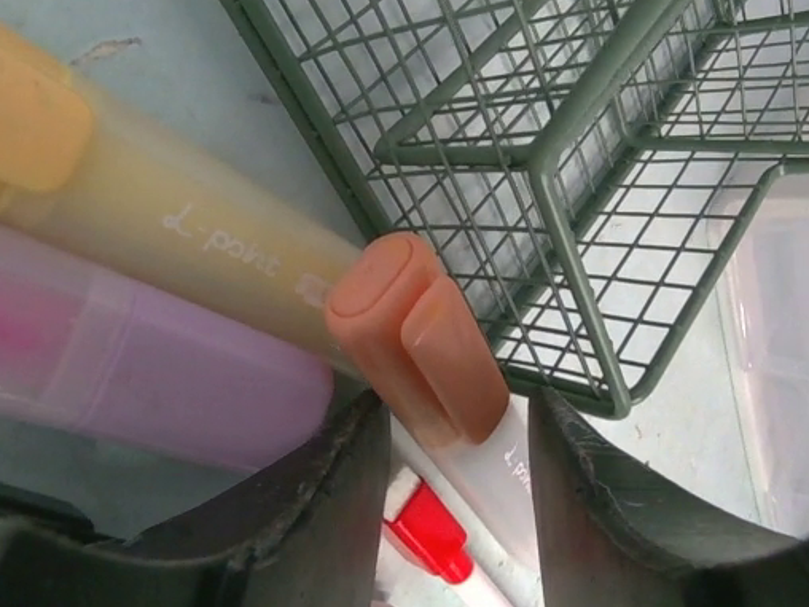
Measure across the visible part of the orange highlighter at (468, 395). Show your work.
True size ~ 2.0 cm
Endpoints: (413, 434), (500, 374)
Apparent size = sqrt((500 - 413)**2 + (434 - 374)**2) = 106 px
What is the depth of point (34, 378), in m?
0.09
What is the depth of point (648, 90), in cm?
22.0
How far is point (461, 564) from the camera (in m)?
0.16
